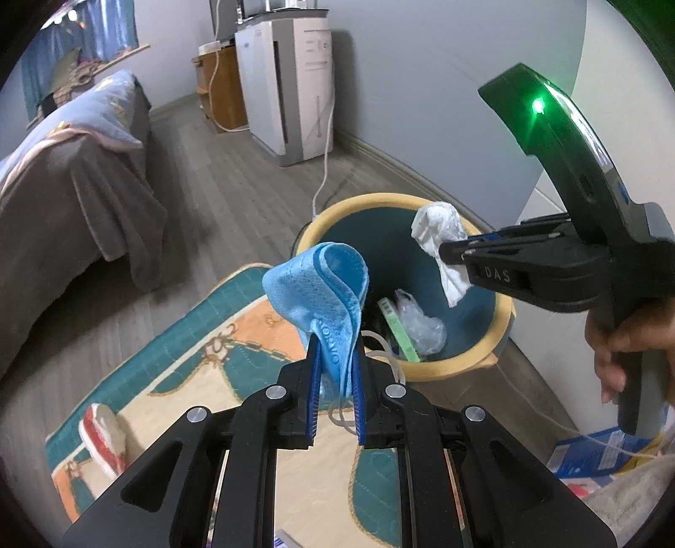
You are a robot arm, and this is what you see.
how far away is the surface at x=211, y=134 from the camera in this shot
(in m) Leave out the unit.
Answer: 1.194
how far away is the surface at x=271, y=235 from the camera in this shot
(in m) Leave out the unit.
Answer: 0.687
how far away is the surface at x=166, y=380 from the camera in this shot
(in m) Leave out the unit.
Answer: 0.224
how far away is the surface at x=174, y=142 from the camera in this shot
(in m) Leave out the unit.
Answer: 1.197
